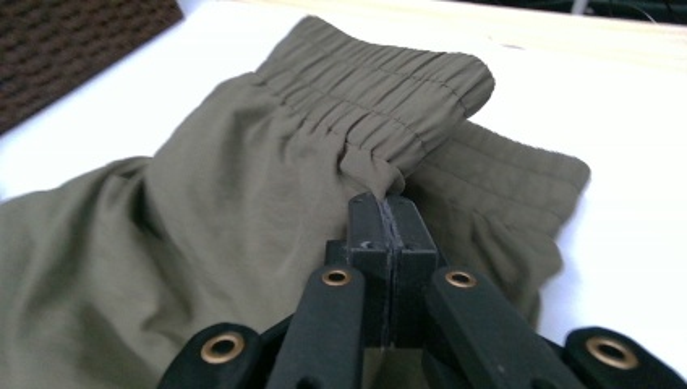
Q: Estimate how far the point at [616, 218] lies from the point at [44, 125] in the physical scene. (Unit: centimetres) Number only.
A: 44.5
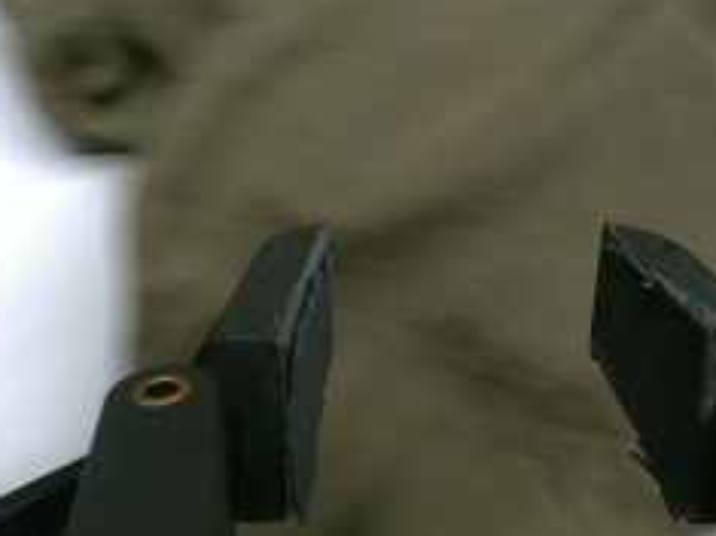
Q: Estimate how far the point at [184, 382] lies from the point at [13, 175] in the physical scene. (Unit: centimetres) Number only.
A: 18.4
